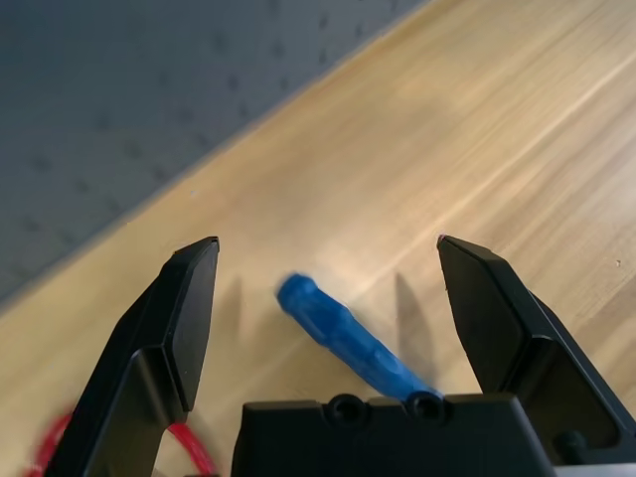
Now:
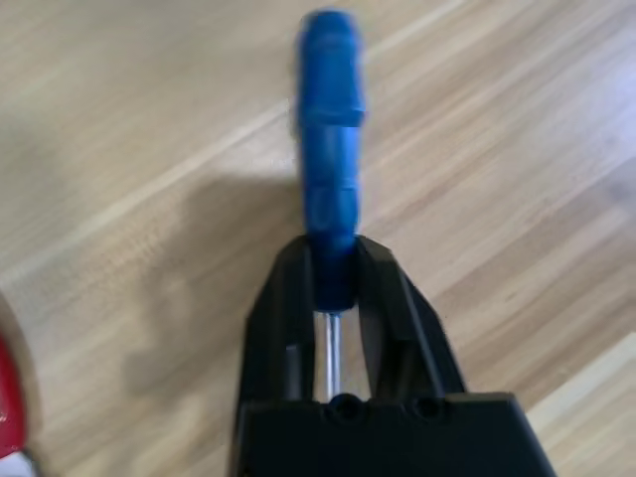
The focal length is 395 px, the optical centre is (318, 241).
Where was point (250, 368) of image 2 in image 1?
on the gripper
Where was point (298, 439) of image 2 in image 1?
on the gripper
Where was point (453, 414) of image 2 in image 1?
on the gripper
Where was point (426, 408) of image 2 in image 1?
on the gripper
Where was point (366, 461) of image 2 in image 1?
on the gripper
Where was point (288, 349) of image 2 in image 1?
on the gripper
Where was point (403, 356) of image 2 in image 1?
on the gripper
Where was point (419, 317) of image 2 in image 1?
on the gripper
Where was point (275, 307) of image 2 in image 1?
on the gripper
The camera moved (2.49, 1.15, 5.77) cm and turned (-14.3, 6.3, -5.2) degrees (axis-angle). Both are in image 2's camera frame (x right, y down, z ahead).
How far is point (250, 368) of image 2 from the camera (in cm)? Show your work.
Match in image 1: it moves with the camera, so can't triangulate
Depth by eye ≈ 7.7 cm
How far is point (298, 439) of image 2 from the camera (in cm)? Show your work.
Match in image 1: it moves with the camera, so can't triangulate
Depth by eye ≈ 5.7 cm
